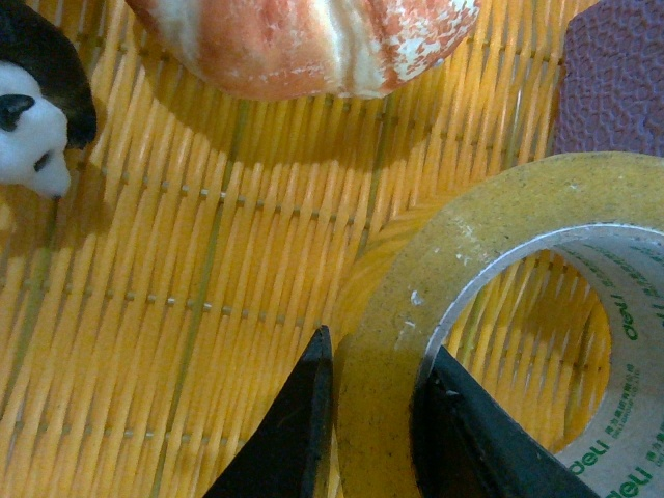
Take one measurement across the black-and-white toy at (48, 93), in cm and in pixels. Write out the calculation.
Physical size: about 4.0 cm
Endpoints: (48, 22), (48, 197)
Size in pixels = 197 - 22 = 175 px
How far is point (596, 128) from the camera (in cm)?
12.2
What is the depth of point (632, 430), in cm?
12.2
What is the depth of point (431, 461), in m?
0.082
